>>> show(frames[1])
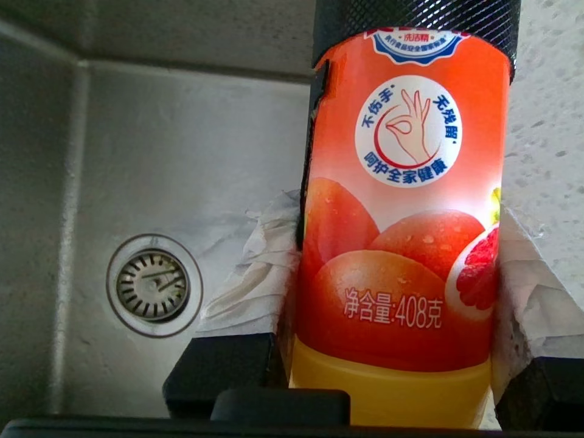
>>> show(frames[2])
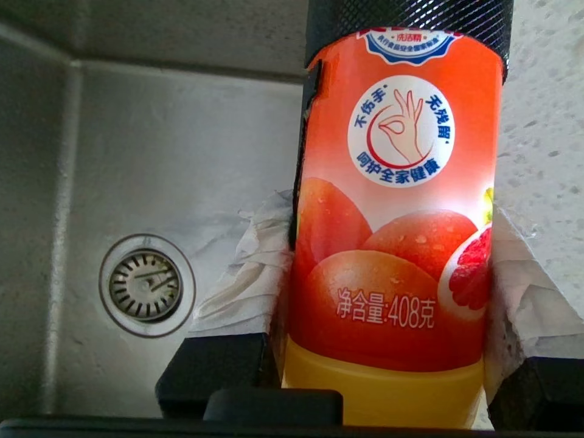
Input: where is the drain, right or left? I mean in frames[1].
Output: left
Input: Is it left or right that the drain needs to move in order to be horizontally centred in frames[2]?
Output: right
